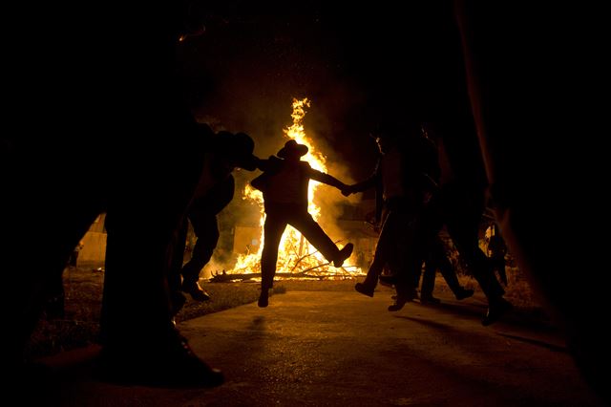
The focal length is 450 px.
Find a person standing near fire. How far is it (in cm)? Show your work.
Location: (208, 211)
Edges: (174, 314), (231, 133)
Size in pixels = √((231 − 174)² + (314 − 133)²) = 190 px
Real size ≈ 146.1 cm
Depth = focal length × real size ÷ size in pixels = 450 × 146.1 ÷ 190 = 346.0 cm
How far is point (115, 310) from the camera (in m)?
1.431
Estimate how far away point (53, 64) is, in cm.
129.7
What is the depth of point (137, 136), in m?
1.417
